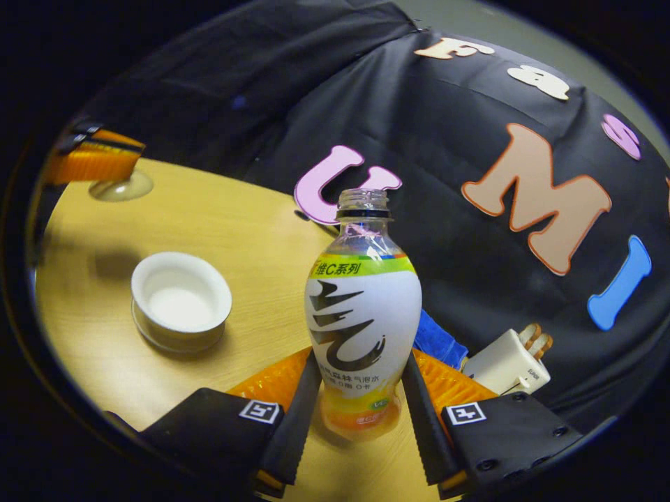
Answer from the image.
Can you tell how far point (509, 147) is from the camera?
I'd estimate 317mm.
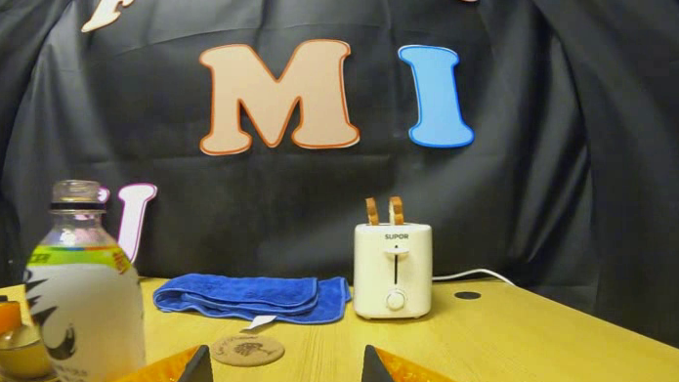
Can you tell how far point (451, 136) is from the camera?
I'd estimate 564mm.
